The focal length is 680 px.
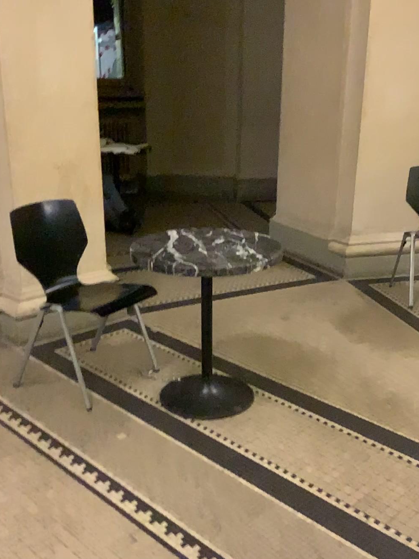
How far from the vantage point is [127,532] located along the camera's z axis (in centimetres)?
217

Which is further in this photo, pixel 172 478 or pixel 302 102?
pixel 302 102

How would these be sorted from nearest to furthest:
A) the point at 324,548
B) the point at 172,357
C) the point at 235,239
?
the point at 324,548 → the point at 235,239 → the point at 172,357

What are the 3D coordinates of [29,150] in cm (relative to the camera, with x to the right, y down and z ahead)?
(-93, -66, 354)

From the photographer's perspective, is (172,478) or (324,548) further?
(172,478)

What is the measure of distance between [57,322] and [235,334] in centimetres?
98

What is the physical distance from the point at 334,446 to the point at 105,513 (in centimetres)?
94

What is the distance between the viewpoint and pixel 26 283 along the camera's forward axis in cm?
376

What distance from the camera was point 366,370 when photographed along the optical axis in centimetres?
333

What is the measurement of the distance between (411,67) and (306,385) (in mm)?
2645

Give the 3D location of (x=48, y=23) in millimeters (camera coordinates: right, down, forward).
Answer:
(-801, -1274, 3435)

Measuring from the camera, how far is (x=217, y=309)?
4078mm

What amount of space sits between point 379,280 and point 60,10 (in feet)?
8.66

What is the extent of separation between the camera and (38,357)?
136 inches

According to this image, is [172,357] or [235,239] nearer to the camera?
[235,239]

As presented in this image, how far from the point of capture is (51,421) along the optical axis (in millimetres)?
2861

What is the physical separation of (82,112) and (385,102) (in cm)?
212

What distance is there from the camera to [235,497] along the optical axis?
2.34 m

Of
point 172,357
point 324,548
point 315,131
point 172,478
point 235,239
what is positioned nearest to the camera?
point 324,548

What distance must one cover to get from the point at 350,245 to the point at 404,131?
89 cm

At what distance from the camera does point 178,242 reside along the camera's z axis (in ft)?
9.35

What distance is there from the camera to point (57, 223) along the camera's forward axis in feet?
9.87

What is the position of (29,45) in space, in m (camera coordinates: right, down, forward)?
(-0.89, -1.15, 3.40)
